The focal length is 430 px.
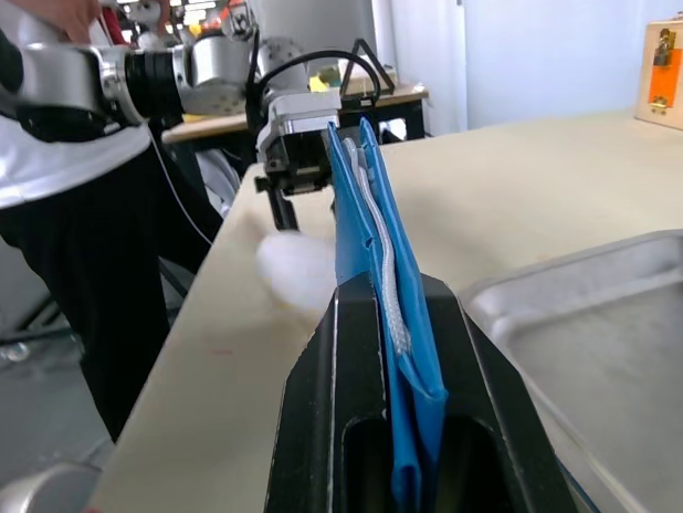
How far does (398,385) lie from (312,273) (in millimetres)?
212

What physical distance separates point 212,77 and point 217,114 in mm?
43

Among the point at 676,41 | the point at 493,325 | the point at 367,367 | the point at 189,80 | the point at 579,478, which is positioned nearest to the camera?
the point at 367,367

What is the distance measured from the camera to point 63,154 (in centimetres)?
71.8

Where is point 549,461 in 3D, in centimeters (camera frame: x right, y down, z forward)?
(2.7, 2.7, 5.6)

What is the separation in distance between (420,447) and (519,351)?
8.04 inches

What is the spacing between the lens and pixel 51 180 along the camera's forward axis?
0.716 meters

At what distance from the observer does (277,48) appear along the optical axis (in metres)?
0.356

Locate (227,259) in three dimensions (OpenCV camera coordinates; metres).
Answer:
(-0.113, 0.003, 0.426)

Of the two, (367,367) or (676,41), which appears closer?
(367,367)

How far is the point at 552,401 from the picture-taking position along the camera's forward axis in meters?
0.203

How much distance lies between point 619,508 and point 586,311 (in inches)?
5.45

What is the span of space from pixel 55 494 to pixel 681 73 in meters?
0.845

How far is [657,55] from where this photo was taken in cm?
61.5

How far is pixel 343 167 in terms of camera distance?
0.384 ft

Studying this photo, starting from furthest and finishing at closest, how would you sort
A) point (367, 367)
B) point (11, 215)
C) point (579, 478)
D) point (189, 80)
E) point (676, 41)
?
point (11, 215)
point (676, 41)
point (189, 80)
point (579, 478)
point (367, 367)

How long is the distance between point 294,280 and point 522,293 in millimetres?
141

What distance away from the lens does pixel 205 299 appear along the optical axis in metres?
0.356

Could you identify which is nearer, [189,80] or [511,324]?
[511,324]

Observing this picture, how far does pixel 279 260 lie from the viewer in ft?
0.916

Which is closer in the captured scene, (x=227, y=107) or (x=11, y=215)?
(x=227, y=107)

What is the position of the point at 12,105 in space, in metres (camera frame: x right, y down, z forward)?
(-0.246, -0.113, 0.321)

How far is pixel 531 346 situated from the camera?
9.59 inches
